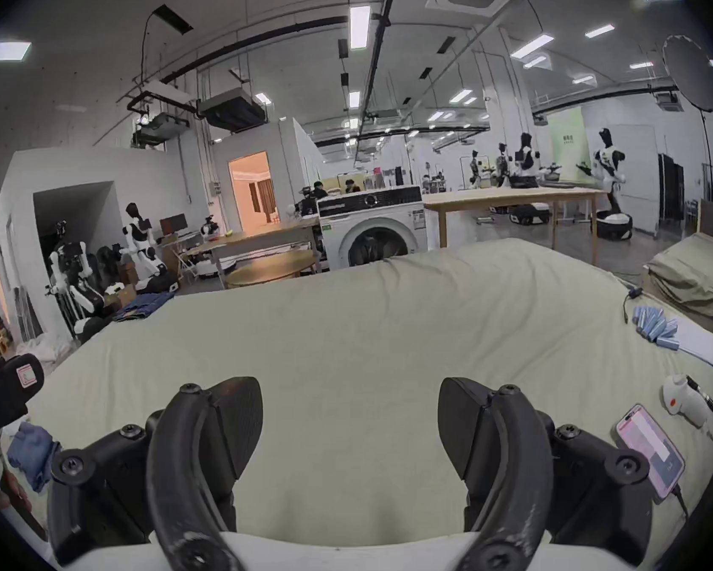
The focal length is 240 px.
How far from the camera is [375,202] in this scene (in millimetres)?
1248

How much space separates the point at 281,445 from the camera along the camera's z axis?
0.915 feet

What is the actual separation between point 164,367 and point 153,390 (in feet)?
0.300

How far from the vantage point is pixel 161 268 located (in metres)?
2.921

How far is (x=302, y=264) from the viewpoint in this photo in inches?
66.12

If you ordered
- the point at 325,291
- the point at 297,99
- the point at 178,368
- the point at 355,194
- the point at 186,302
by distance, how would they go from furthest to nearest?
the point at 297,99 > the point at 355,194 > the point at 186,302 > the point at 325,291 > the point at 178,368

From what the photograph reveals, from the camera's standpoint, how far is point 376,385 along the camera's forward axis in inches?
14.47

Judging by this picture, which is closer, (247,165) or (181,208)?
(181,208)

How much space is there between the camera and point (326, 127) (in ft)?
23.865

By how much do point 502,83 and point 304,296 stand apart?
731.8 cm

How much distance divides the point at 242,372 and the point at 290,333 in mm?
155

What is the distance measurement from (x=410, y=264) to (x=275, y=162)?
599.4 cm

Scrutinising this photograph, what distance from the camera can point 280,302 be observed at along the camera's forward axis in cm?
74.9

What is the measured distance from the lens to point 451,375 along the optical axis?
0.353 metres

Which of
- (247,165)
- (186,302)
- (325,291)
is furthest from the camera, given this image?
(247,165)

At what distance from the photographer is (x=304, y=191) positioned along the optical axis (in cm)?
263.9

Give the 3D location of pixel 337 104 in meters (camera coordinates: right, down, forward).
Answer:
(-0.633, -6.336, 6.900)

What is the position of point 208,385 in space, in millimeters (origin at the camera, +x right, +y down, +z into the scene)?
(-294, 206, 402)

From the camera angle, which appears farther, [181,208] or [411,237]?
[181,208]

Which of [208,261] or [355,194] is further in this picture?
[208,261]

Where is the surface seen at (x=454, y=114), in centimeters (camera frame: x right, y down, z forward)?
(337.7, -568.9, 636.8)

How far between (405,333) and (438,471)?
0.290 m

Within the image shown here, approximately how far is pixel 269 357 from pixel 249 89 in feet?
26.921
